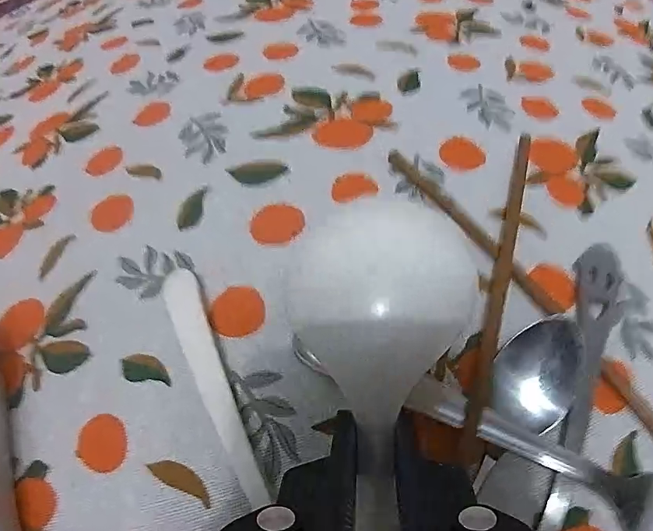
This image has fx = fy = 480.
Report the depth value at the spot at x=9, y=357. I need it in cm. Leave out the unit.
16.5
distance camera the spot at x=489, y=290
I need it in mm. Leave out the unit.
166
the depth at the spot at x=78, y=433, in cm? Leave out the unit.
14.7
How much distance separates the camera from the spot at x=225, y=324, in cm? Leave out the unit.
16.7
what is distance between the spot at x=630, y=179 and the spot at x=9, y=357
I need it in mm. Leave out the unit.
290
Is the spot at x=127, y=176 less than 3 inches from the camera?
nope
